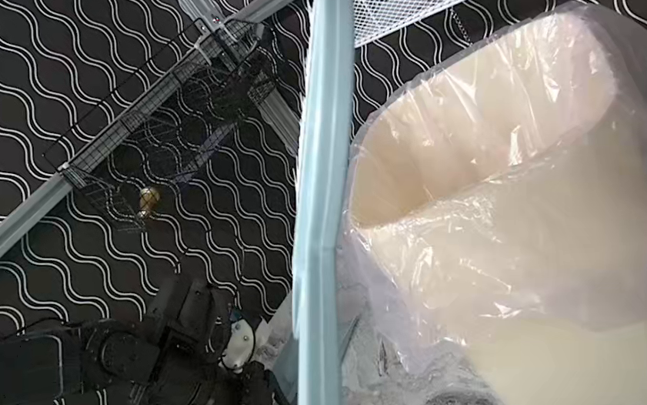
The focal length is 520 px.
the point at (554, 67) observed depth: 44 cm.
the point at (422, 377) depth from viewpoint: 61 cm.
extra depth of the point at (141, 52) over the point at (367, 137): 36 cm.
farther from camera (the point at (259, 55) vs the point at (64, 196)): The point at (259, 55).
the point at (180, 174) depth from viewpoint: 88 cm.
